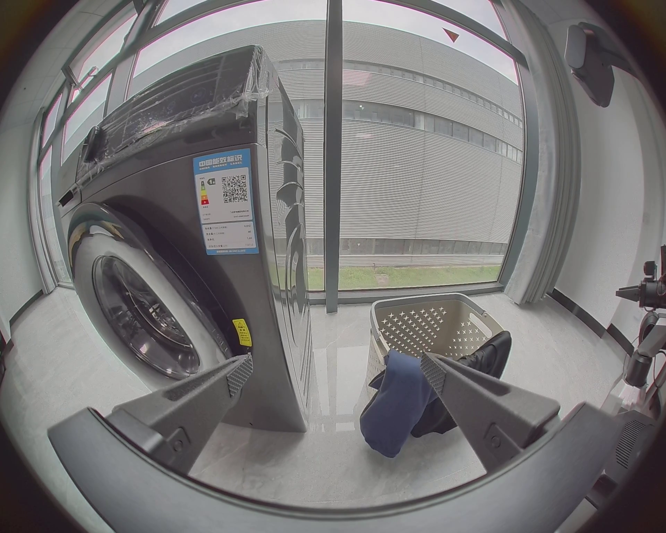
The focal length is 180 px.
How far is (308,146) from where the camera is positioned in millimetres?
759

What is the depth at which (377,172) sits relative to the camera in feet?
2.87

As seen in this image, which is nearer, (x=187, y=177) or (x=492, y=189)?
(x=187, y=177)

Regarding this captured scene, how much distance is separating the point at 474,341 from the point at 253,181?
0.72 meters

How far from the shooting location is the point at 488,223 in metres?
1.02

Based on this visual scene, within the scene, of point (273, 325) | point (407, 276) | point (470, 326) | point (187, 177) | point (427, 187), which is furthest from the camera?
point (407, 276)

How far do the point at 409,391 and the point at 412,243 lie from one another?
922 mm

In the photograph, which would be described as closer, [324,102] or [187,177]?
[187,177]

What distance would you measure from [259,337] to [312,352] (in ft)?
1.81

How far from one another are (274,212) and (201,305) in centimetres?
13.9

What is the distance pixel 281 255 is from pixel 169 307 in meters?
0.18

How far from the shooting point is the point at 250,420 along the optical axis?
39.3 centimetres

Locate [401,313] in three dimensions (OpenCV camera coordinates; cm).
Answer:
(22.6, 15.5, 55.9)

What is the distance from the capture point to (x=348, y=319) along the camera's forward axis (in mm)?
977

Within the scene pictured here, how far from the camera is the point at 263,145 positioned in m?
0.16

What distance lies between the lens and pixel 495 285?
118.8 centimetres

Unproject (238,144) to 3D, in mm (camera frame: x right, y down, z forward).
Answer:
(-91, -118, 142)

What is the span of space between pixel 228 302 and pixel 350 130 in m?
0.95

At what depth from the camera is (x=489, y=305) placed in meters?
1.02

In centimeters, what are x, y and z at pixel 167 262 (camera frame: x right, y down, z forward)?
(-18.2, -0.4, 15.6)

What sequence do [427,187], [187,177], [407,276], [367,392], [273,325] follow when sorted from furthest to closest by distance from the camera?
1. [407,276]
2. [427,187]
3. [367,392]
4. [273,325]
5. [187,177]

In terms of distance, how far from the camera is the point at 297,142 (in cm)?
34.7

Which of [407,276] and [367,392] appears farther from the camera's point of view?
[407,276]
